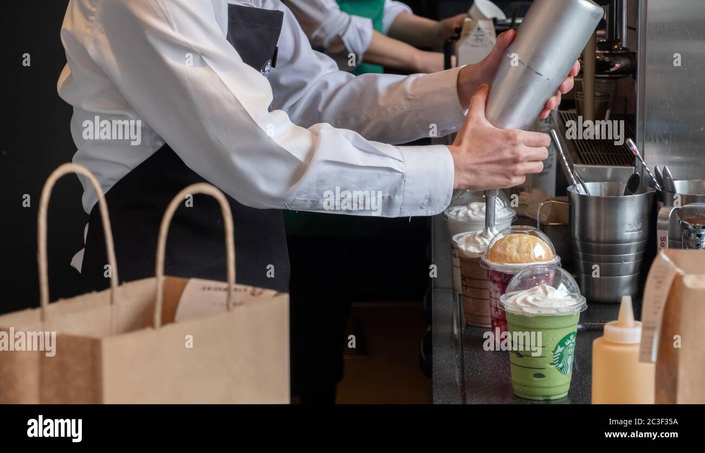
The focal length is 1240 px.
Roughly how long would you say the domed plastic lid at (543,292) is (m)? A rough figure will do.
0.10
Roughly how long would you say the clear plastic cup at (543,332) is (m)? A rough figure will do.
0.16
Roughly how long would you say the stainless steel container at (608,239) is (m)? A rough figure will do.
0.17
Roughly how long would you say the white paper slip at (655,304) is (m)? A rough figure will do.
0.10
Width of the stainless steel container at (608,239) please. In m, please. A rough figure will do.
0.11
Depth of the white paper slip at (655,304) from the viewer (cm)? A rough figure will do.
111
